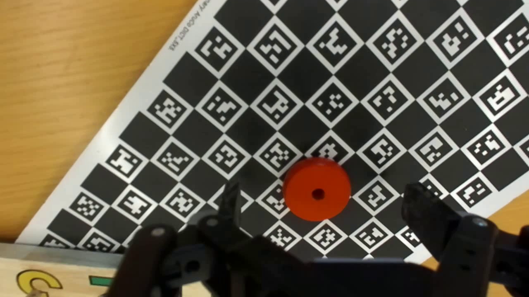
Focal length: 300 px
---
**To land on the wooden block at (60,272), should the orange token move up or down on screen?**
Down.

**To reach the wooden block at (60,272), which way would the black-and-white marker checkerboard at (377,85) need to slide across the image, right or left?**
Left.

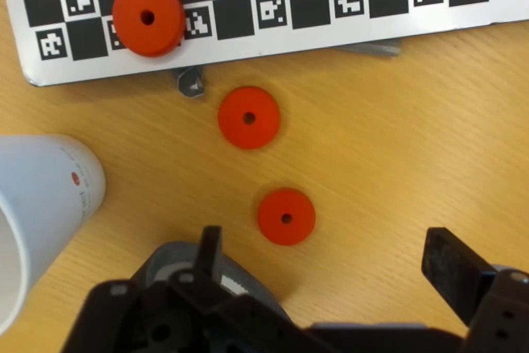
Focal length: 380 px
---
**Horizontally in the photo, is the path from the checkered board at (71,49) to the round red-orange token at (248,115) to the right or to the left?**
Right.

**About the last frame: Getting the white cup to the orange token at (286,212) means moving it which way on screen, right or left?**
Right.

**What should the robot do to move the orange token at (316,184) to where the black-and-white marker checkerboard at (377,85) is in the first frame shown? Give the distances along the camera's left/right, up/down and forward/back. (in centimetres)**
Right: 2.9 centimetres, then up: 5.1 centimetres, then back: 1.0 centimetres.

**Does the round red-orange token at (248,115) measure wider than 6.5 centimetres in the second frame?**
No.

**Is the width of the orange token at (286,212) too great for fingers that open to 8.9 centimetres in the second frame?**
No.

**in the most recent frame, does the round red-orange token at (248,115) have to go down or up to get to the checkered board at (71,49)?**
Up.

